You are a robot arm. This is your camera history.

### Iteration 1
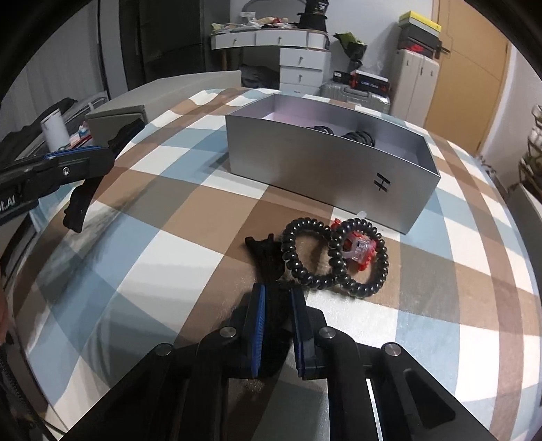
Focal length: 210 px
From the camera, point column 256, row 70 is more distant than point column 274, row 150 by 55.6 in.
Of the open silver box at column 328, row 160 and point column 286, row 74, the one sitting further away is point column 286, row 74.
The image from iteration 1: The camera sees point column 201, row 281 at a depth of 5.1 in.
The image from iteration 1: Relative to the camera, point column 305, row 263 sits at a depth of 5.5 in.

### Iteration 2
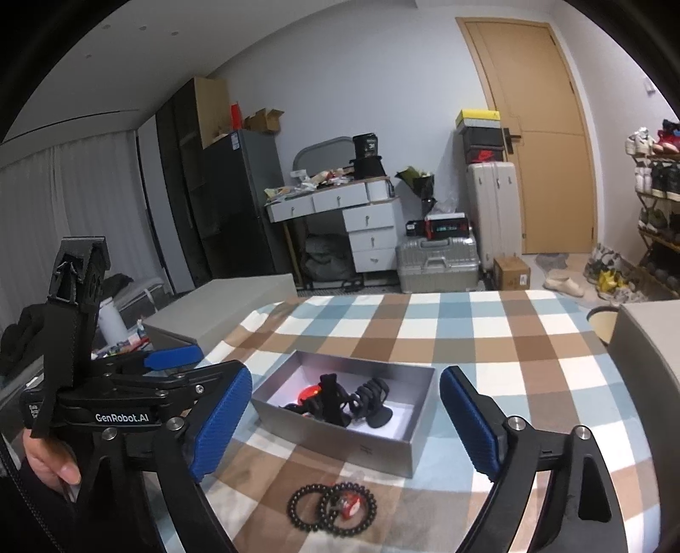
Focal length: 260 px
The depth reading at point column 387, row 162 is 72.9 in.
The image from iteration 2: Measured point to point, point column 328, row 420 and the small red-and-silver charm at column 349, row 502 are 3.7 in apart.

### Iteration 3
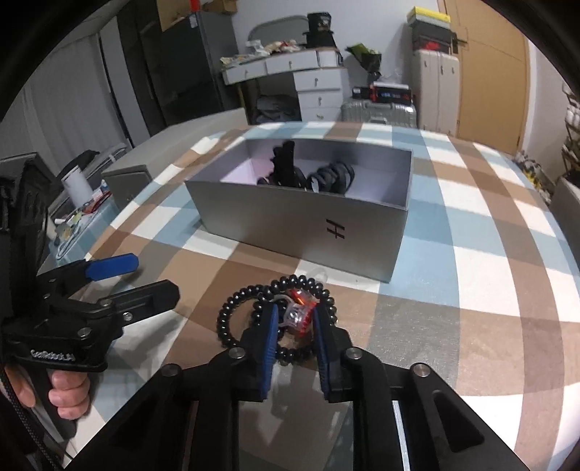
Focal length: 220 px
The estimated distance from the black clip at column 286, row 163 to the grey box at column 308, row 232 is 2.4 in.
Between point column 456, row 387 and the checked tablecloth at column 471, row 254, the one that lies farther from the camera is the checked tablecloth at column 471, row 254.
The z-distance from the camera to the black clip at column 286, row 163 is 6.6 in.
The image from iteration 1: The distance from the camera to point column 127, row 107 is 13.2 in.
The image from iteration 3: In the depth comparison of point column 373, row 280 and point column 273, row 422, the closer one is point column 273, row 422.
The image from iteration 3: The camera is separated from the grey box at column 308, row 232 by 5.9 in.
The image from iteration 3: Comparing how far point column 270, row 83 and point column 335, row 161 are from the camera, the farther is point column 270, row 83.
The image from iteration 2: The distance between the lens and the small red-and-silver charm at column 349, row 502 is 6.6 in.
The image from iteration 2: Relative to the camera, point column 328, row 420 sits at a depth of 9.8 in.
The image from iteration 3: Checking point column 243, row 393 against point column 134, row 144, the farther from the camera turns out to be point column 134, row 144.
